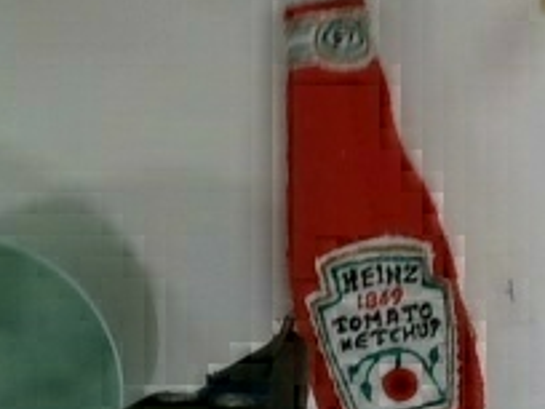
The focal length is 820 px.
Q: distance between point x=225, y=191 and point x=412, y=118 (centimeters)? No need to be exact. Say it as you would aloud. nine centimetres
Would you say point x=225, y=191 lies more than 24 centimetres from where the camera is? yes
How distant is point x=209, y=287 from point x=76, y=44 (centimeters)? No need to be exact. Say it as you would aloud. twelve centimetres
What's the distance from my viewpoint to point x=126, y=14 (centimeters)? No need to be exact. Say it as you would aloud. thirty-seven centimetres
